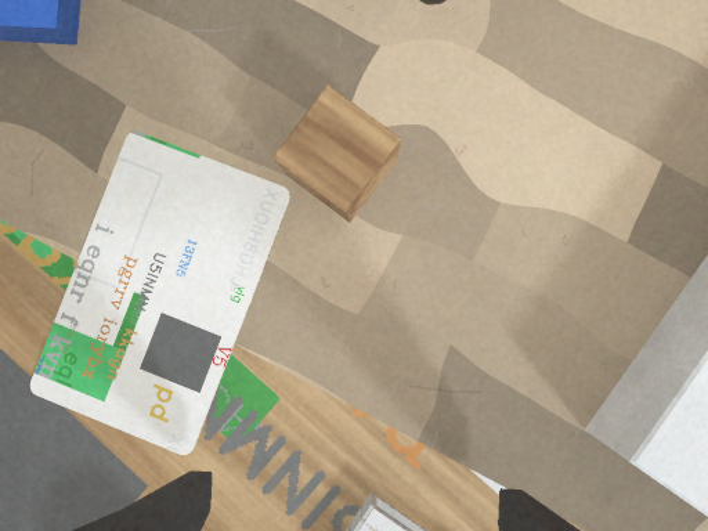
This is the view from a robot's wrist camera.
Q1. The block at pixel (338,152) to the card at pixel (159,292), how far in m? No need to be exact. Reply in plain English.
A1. The estimated distance from the card at pixel (159,292) to the block at pixel (338,152) is 0.07 meters.

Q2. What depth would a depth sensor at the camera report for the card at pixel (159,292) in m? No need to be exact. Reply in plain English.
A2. The camera sees the card at pixel (159,292) at a depth of 0.14 meters.

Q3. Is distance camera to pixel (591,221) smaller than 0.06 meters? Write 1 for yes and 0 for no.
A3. 0

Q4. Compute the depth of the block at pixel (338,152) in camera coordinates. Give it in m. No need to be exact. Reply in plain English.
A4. The block at pixel (338,152) lies at roughly 0.12 meters from the camera.

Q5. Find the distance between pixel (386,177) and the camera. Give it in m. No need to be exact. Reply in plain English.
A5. Seen from the camera, pixel (386,177) lies at a depth of 0.14 meters.

